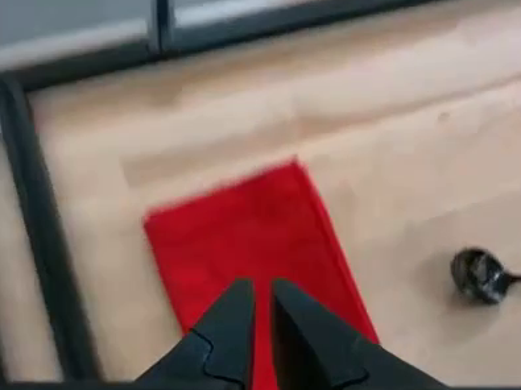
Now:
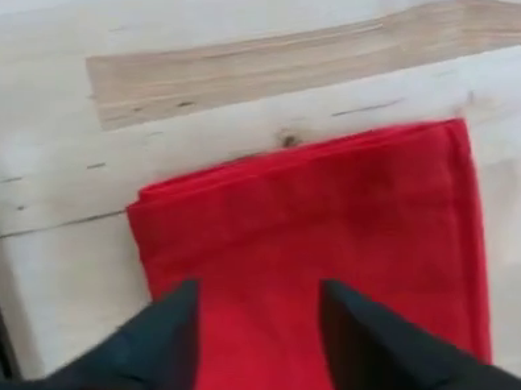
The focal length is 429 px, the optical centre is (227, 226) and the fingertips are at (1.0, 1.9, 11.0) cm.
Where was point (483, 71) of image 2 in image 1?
[317, 147]
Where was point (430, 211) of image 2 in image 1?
[297, 209]
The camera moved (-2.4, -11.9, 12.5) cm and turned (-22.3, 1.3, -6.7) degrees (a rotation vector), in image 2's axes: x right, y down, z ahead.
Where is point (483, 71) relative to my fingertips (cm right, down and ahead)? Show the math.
Match in image 1: (317, 147)
Lens distortion: small
Corrected for the turn = (317, 147) rotated by (22.3, -1.3, 6.7) degrees = (341, -35)
Shift in x = 341 - 483 = -142 px
Pixels from centre = 341 - 227 = 114 px
Depth = (focal length × move right - pixels from centre × move ahead) / shift = (429 × (-2.4) - 114 × 12.5) / (-142) = (-1029.6 - 1425) / (-142) = -2454.6 / (-142) = 17.3 cm
Right of the camera ≈ 10.5 cm
Down from the camera ≈ -6.3 cm
Offset = (right, down, depth) - fingertips = (10.5, -6.3, 17.3) - (1.0, 1.9, 11.0) = (9.5, -8.2, 6.3) cm
Would closing now pinch that exact spot? no
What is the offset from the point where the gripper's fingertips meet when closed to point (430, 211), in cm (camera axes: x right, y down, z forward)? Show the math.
Match in image 1: (297, 209)
Lens distortion: small
Corrected for the turn = (297, 209) rotated by (22.3, -1.3, 6.7) degrees = (305, 40)
Shift in y = 40 - 211 = -171 px
Pixels from centre = 40 - 226 = -186 px
Depth = (focal length × move down - pixels from centre × move ahead) / shift = (429 × (-11.9) - (-186) × 12.5) / (-171) = (-5105.1 - (-2325)) / (-171) = -2780.1 / (-171) = 16.3 cm
Right of the camera = (x - centre x) × depth / focal length = (430 - 227) × 16.3 / 429 = 7.7 cm
Down from the camera = (y - centre y) × depth / focal length = (211 - 226) × 16.3 / 429 = -0.6 cm
Offset = (right, down, depth) - fingertips = (7.7, -0.6, 16.3) - (1.0, 1.9, 11.0) = (6.7, -2.5, 5.3) cm
Would closing now pinch that exact spot? no
